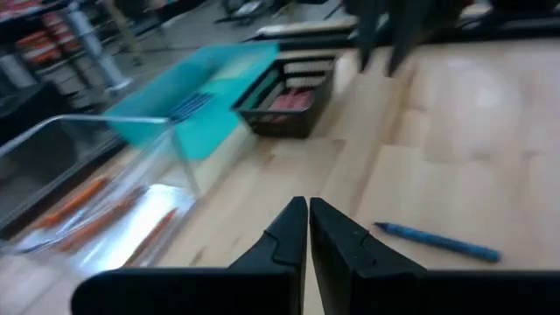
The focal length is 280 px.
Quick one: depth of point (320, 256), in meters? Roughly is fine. Approx. 0.09 m
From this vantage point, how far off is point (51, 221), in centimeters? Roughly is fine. Approx. 36 cm
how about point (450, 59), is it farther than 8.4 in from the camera Yes
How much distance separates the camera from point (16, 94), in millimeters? Approx. 2038 mm
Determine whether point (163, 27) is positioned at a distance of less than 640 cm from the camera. Yes
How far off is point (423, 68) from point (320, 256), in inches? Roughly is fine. Approx. 17 in
